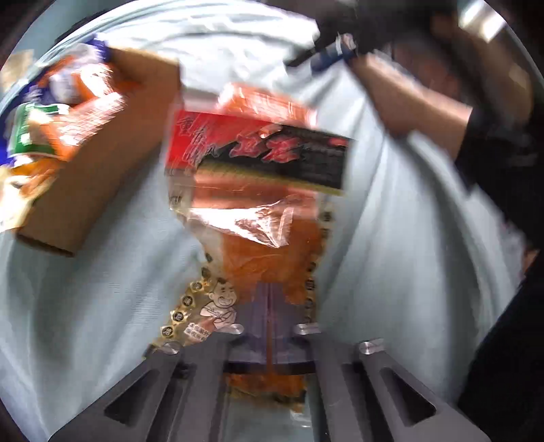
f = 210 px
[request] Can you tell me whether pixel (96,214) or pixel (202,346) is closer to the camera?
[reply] pixel (202,346)
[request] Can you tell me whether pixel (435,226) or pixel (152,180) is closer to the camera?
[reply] pixel (152,180)
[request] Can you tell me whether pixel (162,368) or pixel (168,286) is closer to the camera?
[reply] pixel (162,368)
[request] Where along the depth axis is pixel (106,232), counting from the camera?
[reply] about 0.134 m
